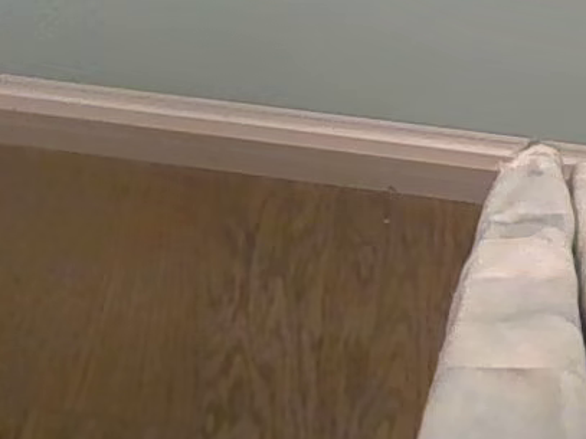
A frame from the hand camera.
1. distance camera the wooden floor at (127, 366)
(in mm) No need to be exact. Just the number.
748
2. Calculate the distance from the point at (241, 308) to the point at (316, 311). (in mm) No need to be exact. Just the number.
59
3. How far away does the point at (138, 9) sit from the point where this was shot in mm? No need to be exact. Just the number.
677
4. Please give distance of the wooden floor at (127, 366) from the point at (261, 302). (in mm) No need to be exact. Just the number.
111
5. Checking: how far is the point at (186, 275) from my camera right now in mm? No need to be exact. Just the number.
776
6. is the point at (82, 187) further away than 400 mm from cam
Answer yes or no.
Yes
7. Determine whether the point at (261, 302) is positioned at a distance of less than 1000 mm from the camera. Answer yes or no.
Yes
